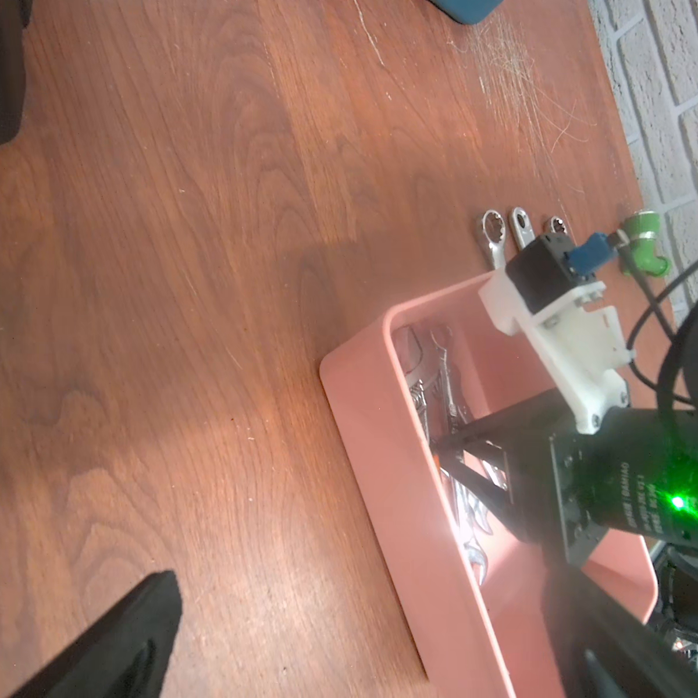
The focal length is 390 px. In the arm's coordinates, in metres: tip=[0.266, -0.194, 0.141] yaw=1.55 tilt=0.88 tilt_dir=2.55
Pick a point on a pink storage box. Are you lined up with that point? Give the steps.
Pink storage box: at (476, 629)
Where the gripper would land if lowered vertically: (230, 510)
Error right in the picture ≈ 0.101 m
Error up in the picture ≈ -0.050 m
Picture right, in the arm's axes = (cos(yaw), sin(yaw)) = (cos(1.55), sin(1.55)) = (0.021, 1.000)
Picture up, in the arm's axes = (-sin(yaw), cos(yaw)) = (-1.000, 0.021)
Move = error right × picture right + error up × picture up = 0.101 × (0.021, 1.000) + (-0.050) × (-1.000, 0.021) = (0.052, 0.100) m
Goal = tip + move = (0.266, -0.194) + (0.052, 0.100) = (0.318, -0.094) m
Length of the move = √(0.052² + 0.100²) = 0.113 m
Lined up (within 0.02 m)? 0.113 ≥ 0.02, so no
